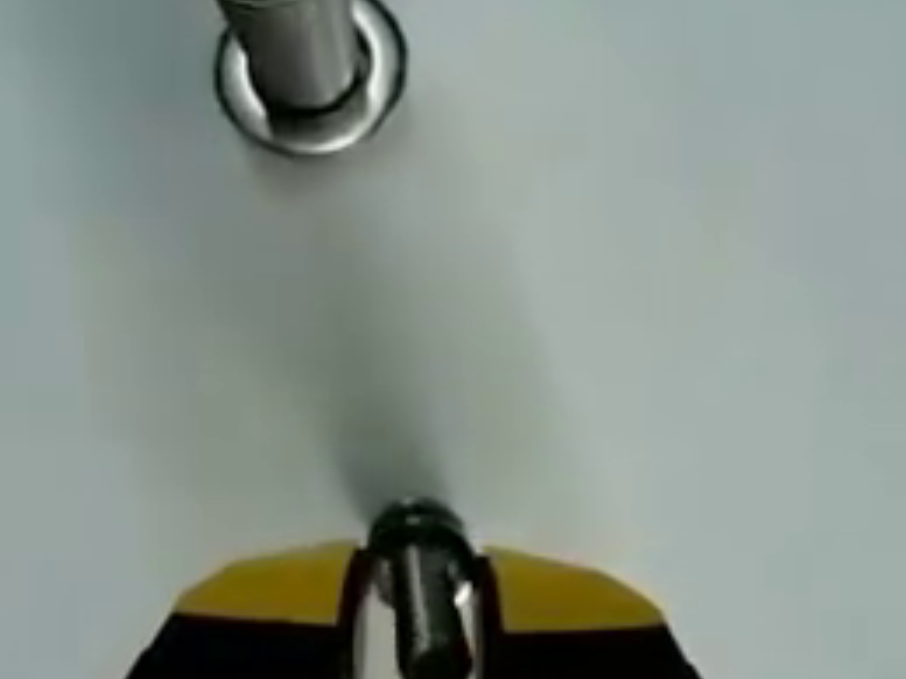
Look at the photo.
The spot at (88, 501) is 0.0 centimeters above the work surface.
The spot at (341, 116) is 1.8 centimeters above the work surface.
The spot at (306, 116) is 1.8 centimeters above the work surface.
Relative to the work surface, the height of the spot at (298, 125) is 1.7 centimeters.
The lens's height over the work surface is 14.6 centimeters.
